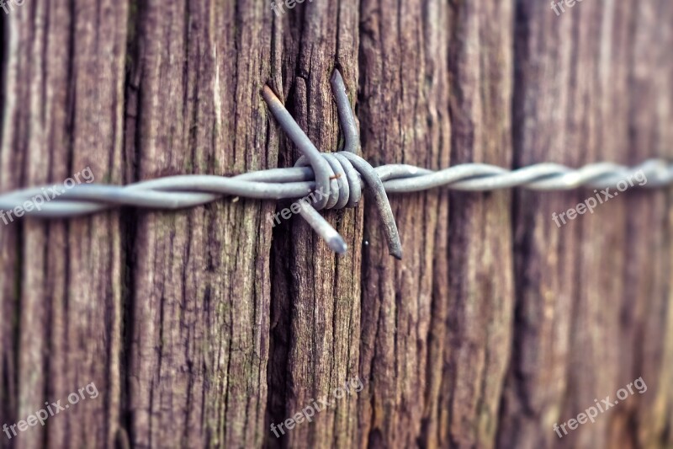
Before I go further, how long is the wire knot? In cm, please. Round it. 3 centimeters
